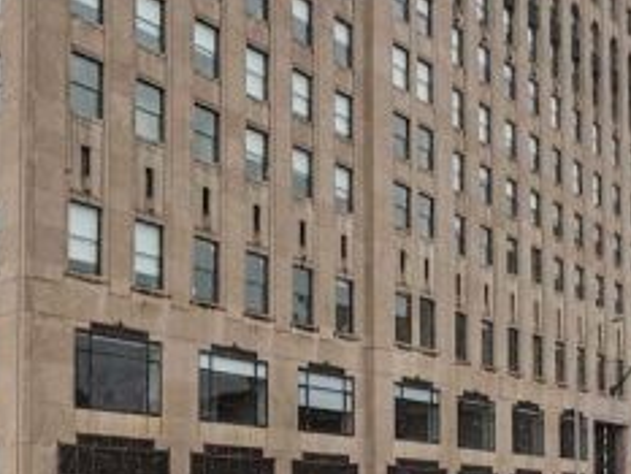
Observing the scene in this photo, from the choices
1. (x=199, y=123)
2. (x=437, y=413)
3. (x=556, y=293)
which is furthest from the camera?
(x=556, y=293)

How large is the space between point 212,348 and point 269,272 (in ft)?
14.8

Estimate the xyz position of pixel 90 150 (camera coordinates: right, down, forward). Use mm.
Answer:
(-7135, -2772, 44427)

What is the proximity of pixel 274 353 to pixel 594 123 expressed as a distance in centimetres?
3367

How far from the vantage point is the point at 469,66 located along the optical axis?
6525cm

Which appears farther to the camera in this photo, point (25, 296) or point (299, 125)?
point (299, 125)

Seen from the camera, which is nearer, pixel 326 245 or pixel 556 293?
pixel 326 245

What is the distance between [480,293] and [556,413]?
979 centimetres

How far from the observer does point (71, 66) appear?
44.3 m

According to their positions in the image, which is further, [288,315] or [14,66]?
[288,315]

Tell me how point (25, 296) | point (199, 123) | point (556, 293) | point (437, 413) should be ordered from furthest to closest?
point (556, 293) → point (437, 413) → point (199, 123) → point (25, 296)

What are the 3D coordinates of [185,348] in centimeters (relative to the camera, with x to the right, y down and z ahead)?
(-433, 372, 4669)

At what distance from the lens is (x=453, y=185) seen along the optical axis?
62.7 m

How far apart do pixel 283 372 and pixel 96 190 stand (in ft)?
35.7

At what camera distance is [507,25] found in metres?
69.5

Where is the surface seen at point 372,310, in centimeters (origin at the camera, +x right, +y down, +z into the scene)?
(233, 297, 5610)

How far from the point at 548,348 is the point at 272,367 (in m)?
23.5

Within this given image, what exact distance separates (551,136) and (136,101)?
1252 inches

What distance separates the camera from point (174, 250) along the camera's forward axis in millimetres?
46777

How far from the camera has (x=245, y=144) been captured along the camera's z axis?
166 ft

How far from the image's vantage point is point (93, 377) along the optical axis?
4321 cm

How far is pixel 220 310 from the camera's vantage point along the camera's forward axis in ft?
159
